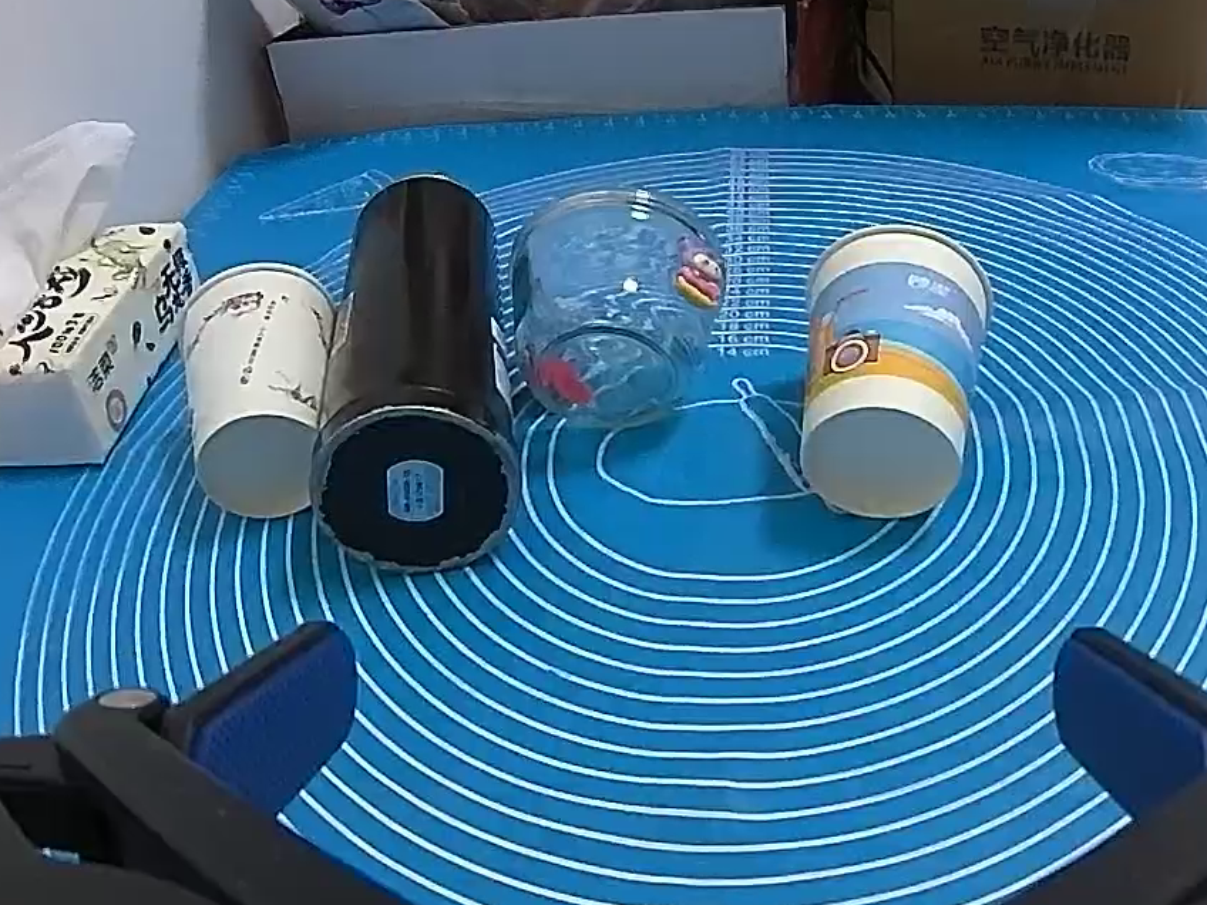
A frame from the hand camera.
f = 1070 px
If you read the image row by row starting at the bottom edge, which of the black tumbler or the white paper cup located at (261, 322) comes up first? the black tumbler
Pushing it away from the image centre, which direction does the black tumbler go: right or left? left
